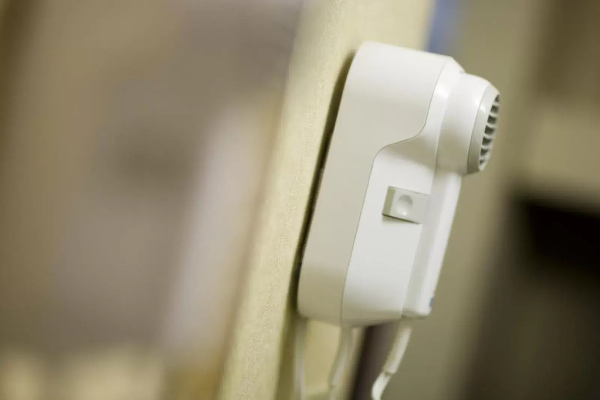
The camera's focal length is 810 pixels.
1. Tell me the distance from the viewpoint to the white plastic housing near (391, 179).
About 51.9 centimetres from the camera.
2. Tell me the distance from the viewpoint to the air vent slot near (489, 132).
About 53.6 centimetres from the camera.
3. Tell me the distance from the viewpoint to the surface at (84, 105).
About 33.4 centimetres from the camera.
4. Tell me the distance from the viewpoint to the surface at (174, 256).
About 35.9 centimetres from the camera.
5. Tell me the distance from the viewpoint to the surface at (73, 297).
About 33.6 centimetres from the camera.
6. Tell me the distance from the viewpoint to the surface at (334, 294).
About 51.6 centimetres from the camera.
